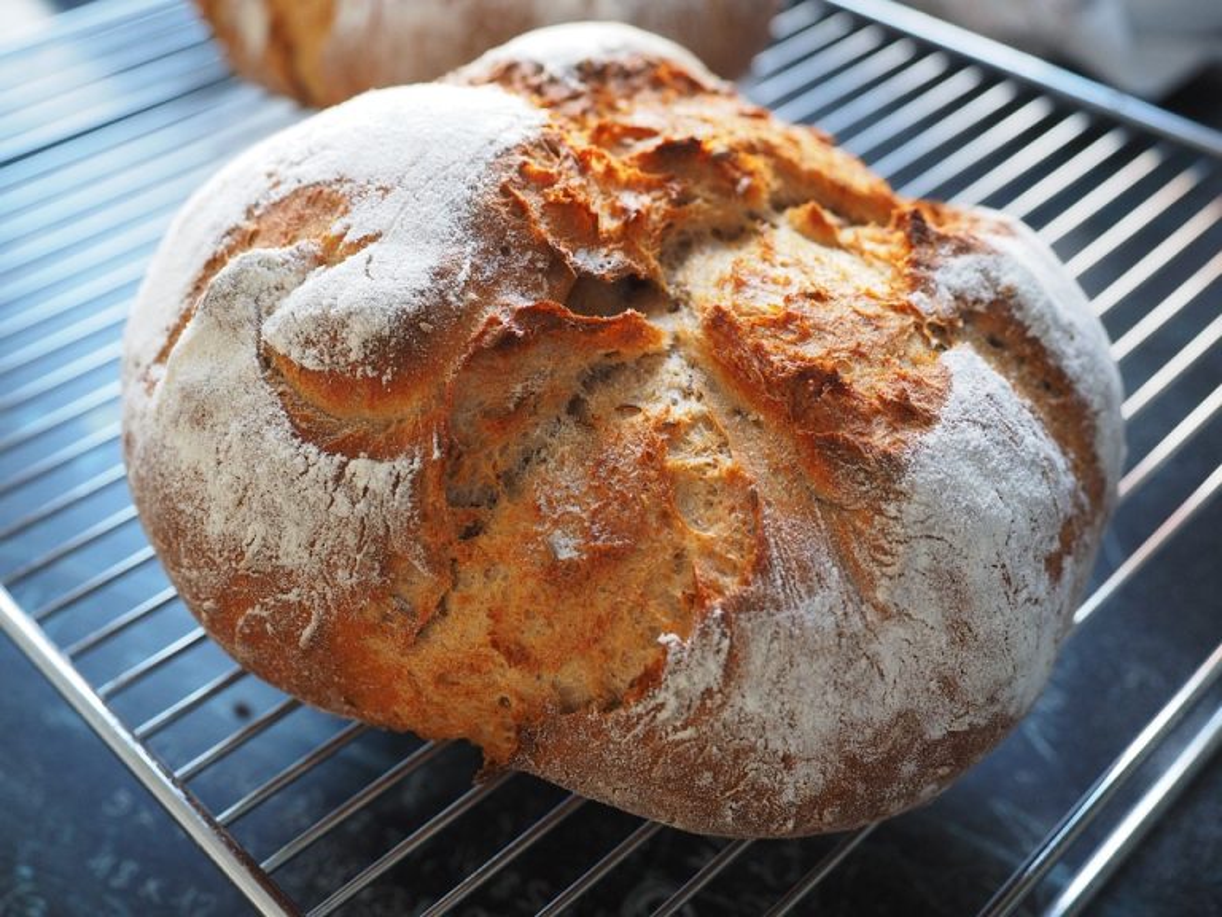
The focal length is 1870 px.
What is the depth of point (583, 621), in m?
0.447
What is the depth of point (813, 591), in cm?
44.3
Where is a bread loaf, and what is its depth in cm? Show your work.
Position in the image: (626, 440)
Opposite edges: (140, 312), (1087, 559)
Apparent size = √((1087 − 140)² + (559 − 312)²) = 979 px
Actual size ≈ 24.0 cm
Distance from the camera = focal length × actual size / apparent size = 1870 × 24.0 / 979 = 45.8 cm
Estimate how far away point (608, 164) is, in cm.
49.3
